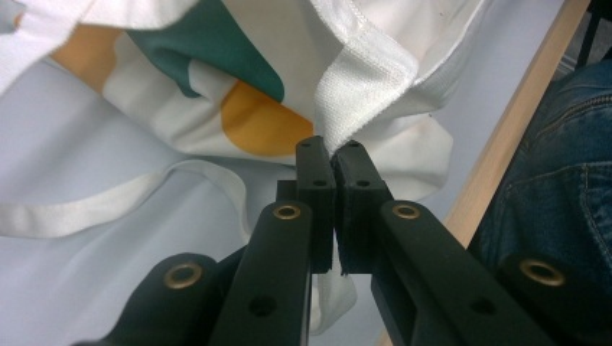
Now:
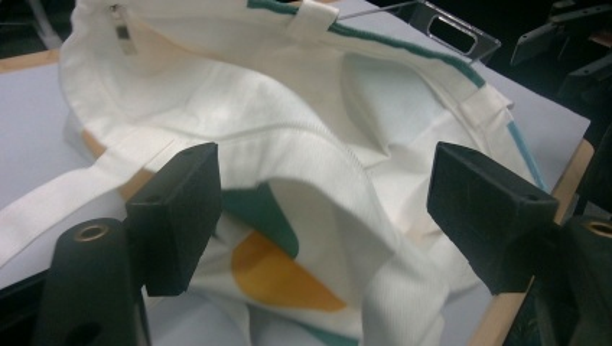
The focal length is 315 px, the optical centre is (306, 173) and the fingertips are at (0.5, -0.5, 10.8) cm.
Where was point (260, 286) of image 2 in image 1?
[256, 139]
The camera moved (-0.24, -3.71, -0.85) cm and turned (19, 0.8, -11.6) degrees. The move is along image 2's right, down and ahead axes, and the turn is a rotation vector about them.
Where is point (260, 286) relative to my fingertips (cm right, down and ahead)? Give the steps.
Same point in image 1: (256, 139)
Lens distortion: small
Corrected for the turn = (256, 139) rotated by (-19, -0.8, 11.6) degrees = (248, 234)
Shift in y = 234 - 286 = -52 px
Pixels from centre = 234 - 173 = 61 px
Depth = (focal length * move down - pixels from centre * move ahead) / shift = (315 * (-3.71) - 61 * (-0.85)) / (-52) = (-1168.65 - (-51.85)) / (-52) = -1116.8 / (-52) = 21.5 cm
Right of the camera = (x - centre x) * depth / focal length = (260 - 306) * 21.5 / 315 = -3.1 cm
Down from the camera = (y - centre y) * depth / focal length = (286 - 173) * 21.5 / 315 = 7.7 cm
Offset = (right, down, depth) - fingertips = (-3.1, 7.7, 21.5) - (0.5, -0.5, 10.8) = (-3.6, 8.2, 10.7) cm
Between the fingers? no
